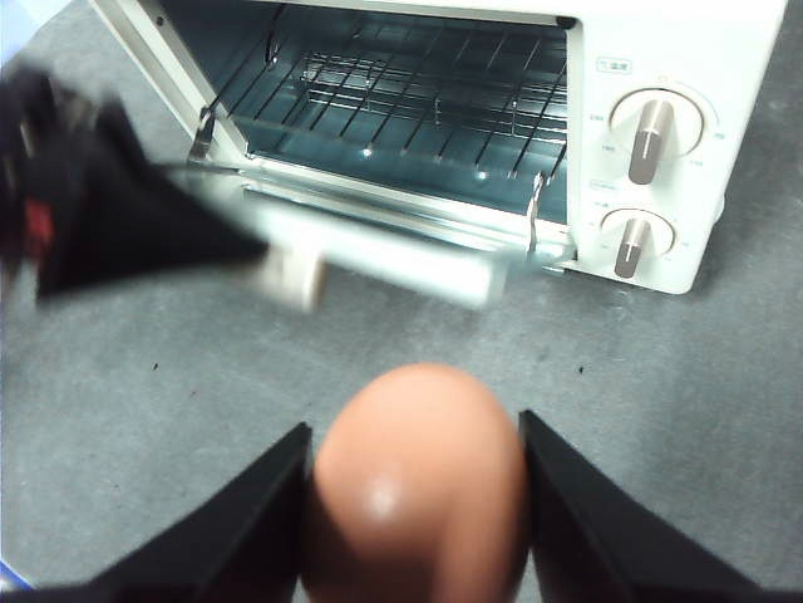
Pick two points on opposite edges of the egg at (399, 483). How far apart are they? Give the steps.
Actual size ~ 3.8 cm
Opposite edges: (310, 483), (526, 483)
Size in the image = 526 - 310 = 216 px
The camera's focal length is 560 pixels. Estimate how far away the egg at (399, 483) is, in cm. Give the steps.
Distance = focal length * actual size / size in the image = 560 * 3.8 / 216 = 9.9 cm
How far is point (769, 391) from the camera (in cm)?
31.7
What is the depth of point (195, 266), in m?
0.245
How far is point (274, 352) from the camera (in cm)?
40.3
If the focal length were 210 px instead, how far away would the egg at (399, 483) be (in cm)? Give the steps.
Distance = focal length * actual size / size in the image = 210 * 3.8 / 216 = 3.7 cm
